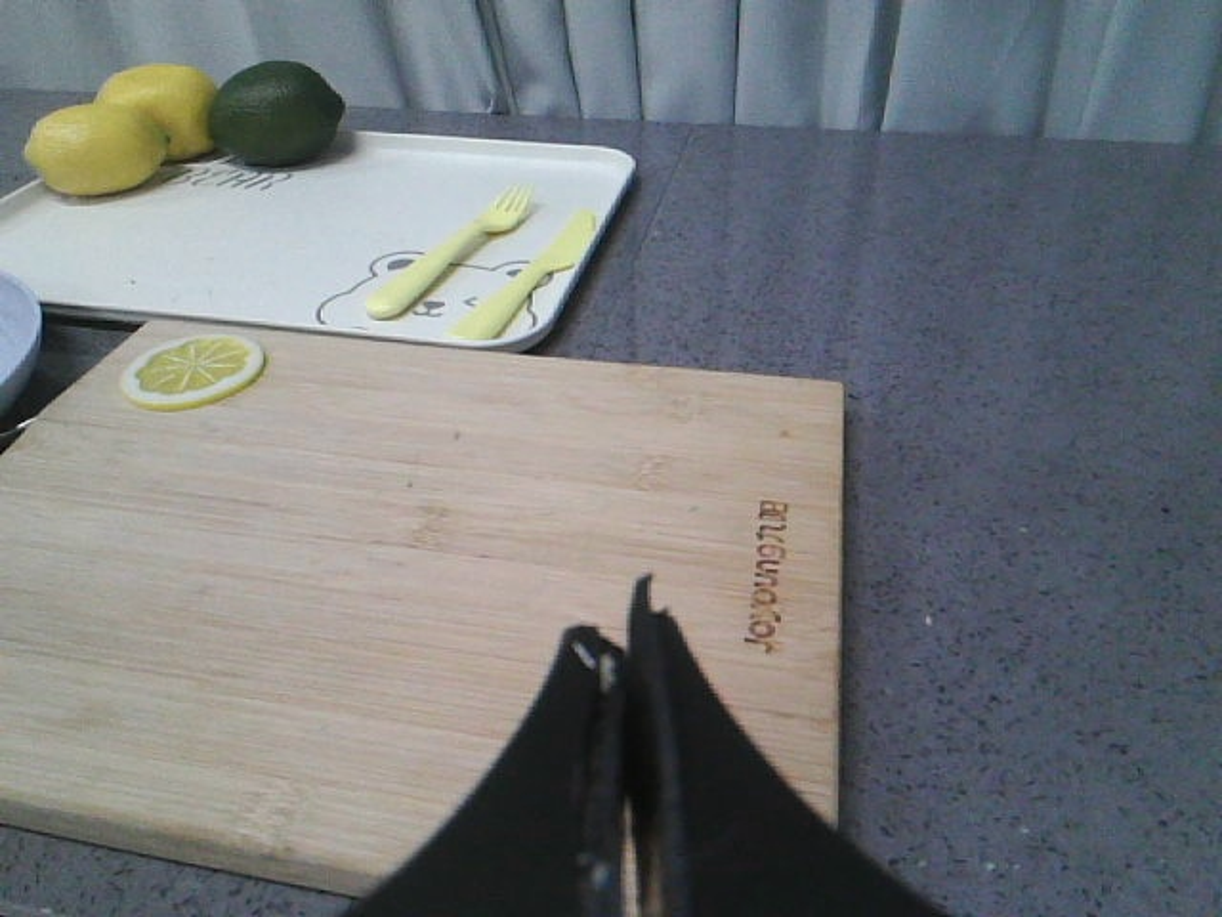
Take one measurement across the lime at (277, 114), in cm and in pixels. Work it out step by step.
True size ≈ 6.5 cm
Edge pixels: (277, 62), (277, 165)
Size in the image = 165 − 62 = 103 px
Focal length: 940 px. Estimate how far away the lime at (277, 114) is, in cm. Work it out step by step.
Depth = focal length × true size ÷ size in the image = 940 × 6.5 ÷ 103 = 59.3 cm
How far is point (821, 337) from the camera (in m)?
0.465
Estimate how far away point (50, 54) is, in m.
0.808
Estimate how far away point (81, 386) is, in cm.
41.1
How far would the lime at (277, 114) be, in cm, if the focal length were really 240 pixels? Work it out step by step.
Depth = focal length × true size ÷ size in the image = 240 × 6.5 ÷ 103 = 15.1 cm
